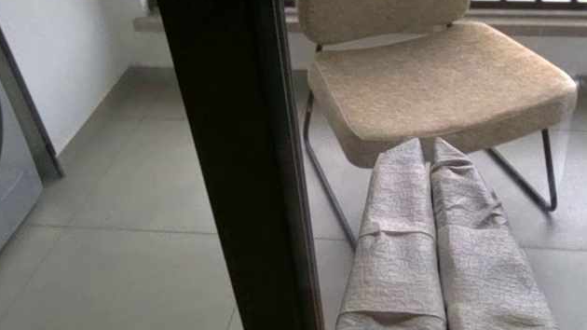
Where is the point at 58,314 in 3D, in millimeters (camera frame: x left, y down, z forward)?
(585, 381, 1598)

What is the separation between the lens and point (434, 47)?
1715 millimetres

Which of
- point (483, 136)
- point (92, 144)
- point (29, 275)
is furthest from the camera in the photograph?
point (92, 144)

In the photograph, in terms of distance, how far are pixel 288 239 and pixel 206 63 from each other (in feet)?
0.750

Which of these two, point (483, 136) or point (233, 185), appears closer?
point (233, 185)

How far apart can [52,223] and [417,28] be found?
121.0cm

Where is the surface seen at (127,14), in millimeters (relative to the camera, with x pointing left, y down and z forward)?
(576, -525, 2275)

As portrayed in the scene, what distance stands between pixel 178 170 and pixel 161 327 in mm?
597

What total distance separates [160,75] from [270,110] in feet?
6.119

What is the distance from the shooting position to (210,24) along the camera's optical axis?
536 millimetres

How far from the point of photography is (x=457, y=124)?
1.381m

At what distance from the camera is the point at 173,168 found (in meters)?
1.989

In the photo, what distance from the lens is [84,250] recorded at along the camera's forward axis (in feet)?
5.786

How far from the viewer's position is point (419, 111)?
1.440 meters

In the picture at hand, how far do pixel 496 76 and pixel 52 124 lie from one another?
1.341m

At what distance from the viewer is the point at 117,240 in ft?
5.835

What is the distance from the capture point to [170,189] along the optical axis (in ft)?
6.271

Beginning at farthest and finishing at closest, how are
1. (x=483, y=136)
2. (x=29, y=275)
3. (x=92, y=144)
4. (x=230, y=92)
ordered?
(x=92, y=144) → (x=29, y=275) → (x=483, y=136) → (x=230, y=92)

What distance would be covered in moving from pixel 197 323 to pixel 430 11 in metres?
1.081

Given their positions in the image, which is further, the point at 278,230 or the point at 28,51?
the point at 28,51

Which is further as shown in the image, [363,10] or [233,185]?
[363,10]

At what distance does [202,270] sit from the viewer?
5.404 ft

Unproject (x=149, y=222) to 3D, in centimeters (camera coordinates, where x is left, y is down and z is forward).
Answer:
(40.7, 17.1, 181.6)
